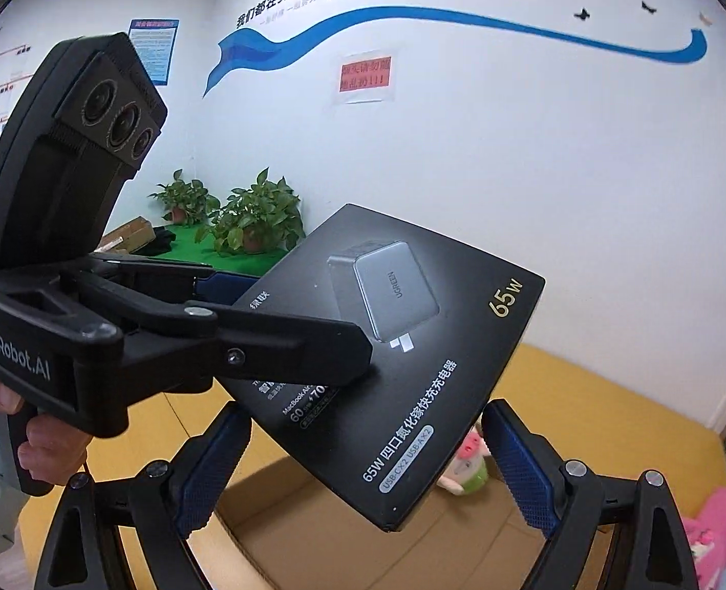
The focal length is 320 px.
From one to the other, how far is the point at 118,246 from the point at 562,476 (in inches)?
62.75

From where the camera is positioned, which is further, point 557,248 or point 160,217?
point 160,217

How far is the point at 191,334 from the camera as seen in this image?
0.212 feet

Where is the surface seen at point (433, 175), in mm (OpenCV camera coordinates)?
(206, -351, 858)

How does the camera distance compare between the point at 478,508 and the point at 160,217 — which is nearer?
the point at 478,508

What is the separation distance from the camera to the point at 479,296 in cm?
11.7

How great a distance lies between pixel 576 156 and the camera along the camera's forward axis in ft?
1.91

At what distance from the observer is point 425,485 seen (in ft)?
0.25

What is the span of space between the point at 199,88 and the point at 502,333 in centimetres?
249.2

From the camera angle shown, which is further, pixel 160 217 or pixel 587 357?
pixel 160 217

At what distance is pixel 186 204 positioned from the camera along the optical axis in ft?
5.83

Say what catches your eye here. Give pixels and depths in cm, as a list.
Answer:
- open cardboard carton (364, 546): 28.7 cm

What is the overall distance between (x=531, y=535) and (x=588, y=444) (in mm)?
262

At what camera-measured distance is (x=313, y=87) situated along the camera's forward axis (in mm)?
1054

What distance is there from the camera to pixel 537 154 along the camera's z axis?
0.65 meters

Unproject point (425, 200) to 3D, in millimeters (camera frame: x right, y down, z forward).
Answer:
(186, -283, 899)

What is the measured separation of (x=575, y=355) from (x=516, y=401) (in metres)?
0.30

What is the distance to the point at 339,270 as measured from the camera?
0.416ft
